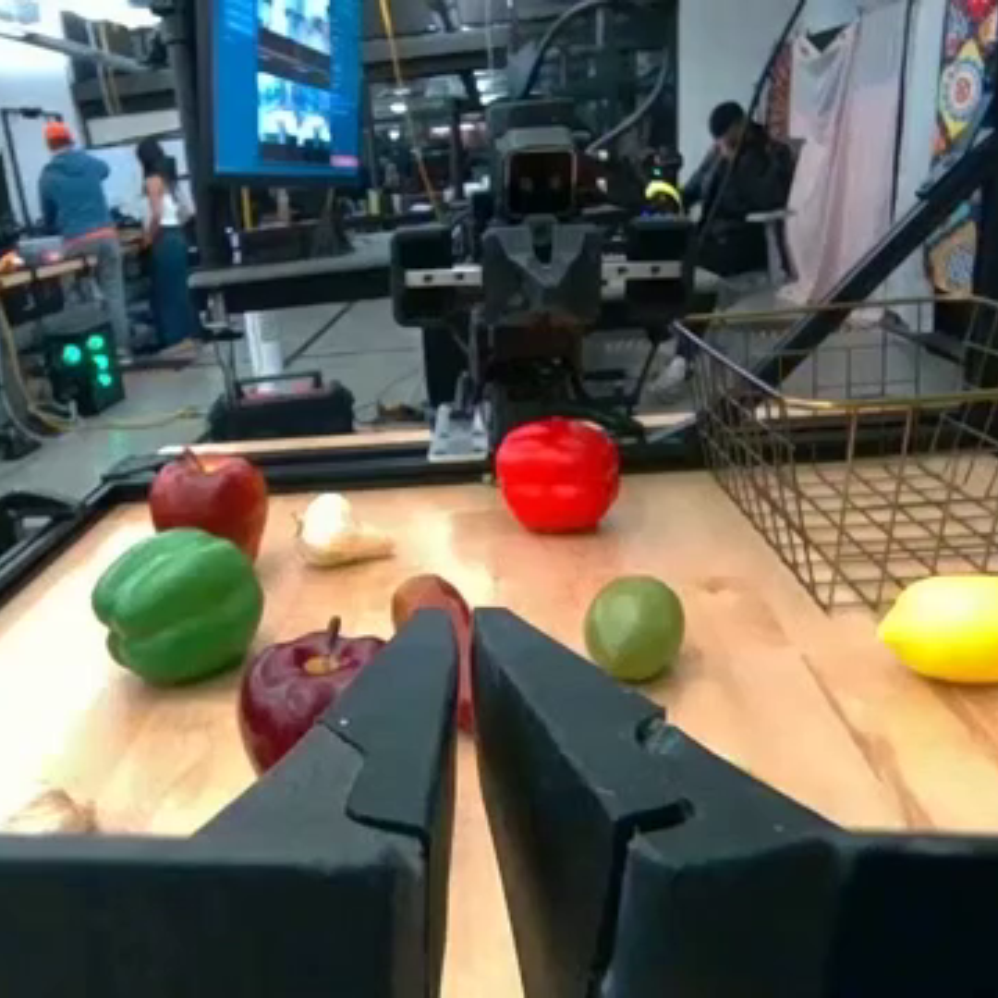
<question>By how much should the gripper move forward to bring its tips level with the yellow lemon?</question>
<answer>Roughly 26.6 cm.</answer>
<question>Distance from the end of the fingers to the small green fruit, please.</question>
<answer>Roughly 35.0 cm.</answer>
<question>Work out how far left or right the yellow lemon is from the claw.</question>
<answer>Right: 25.6 cm.</answer>
